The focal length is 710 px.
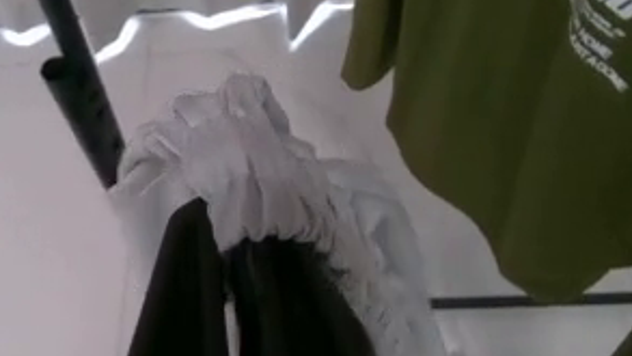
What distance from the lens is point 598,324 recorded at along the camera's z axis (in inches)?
46.81

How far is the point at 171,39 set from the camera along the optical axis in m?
1.504

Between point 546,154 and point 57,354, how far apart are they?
880 mm

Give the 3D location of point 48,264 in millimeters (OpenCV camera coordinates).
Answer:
(-495, 159, 1233)

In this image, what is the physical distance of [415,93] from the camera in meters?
0.722

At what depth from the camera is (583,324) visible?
1.188 m

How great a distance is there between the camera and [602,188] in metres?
0.591

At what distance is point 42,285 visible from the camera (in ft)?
3.967

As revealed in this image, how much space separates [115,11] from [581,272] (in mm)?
1098

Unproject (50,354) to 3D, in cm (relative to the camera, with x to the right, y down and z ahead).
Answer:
(-45.9, 30.9, 114.5)

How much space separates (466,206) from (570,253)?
0.433ft

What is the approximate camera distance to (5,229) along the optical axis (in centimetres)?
126.9

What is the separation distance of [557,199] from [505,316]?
0.594 m

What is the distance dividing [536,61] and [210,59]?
3.235ft

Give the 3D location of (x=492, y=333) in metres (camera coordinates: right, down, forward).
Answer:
(0.273, 0.249, 1.176)

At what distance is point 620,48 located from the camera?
0.510 metres

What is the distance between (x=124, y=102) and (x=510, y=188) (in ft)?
3.052

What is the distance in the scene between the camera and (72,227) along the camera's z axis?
127.3cm
